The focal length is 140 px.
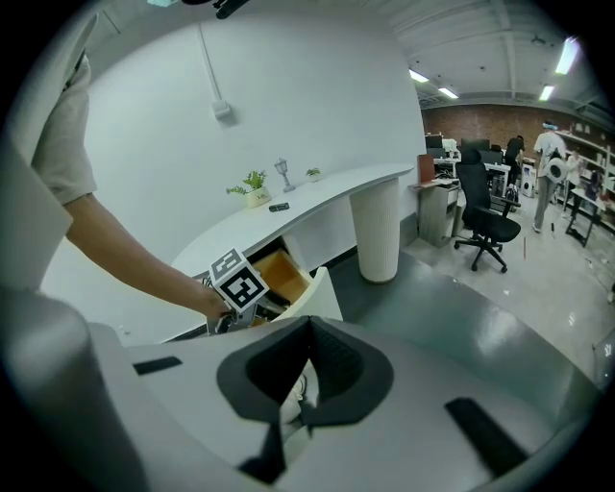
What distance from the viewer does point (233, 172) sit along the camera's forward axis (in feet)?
2.353

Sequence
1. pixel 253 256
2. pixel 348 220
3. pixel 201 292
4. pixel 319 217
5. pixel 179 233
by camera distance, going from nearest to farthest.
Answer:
pixel 201 292
pixel 253 256
pixel 179 233
pixel 319 217
pixel 348 220

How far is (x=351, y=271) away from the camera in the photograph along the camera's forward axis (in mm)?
1209

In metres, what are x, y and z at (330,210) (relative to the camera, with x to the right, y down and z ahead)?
(0.151, -0.258, 1.087)

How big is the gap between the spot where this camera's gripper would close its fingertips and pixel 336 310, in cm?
24.9

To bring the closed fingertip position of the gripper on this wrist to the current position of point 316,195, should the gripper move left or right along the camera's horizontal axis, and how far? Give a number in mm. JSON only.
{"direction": "right", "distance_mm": 30}

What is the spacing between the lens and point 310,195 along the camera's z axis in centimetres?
54.6

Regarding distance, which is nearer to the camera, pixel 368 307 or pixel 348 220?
pixel 368 307

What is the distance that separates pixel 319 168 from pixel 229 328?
0.983 m

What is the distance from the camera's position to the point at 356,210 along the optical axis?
814 mm

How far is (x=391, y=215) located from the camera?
722 mm

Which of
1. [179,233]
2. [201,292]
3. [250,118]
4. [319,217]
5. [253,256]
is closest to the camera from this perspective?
[201,292]

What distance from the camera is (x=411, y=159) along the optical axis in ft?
4.059

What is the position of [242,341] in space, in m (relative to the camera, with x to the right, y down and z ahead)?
(-0.036, 0.052, 0.065)

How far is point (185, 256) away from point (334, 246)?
41.11 inches

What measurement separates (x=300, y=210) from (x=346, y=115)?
38.45 inches

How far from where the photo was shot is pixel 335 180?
684mm

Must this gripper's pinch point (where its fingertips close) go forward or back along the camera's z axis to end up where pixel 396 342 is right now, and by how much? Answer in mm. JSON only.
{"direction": "back", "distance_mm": 44}

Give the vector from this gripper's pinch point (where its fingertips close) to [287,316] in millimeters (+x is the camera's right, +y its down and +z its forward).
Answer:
(-26, 54, 94)

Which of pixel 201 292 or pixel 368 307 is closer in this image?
pixel 201 292

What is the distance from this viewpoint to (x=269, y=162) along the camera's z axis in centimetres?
78.0

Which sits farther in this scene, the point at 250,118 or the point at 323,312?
the point at 250,118

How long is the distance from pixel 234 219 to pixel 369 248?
78.2 cm

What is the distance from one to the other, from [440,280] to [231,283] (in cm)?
128.3

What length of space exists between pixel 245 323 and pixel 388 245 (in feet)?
2.801

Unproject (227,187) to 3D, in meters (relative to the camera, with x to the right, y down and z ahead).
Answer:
(-0.476, -0.325, 0.734)

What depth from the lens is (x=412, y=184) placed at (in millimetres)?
1374
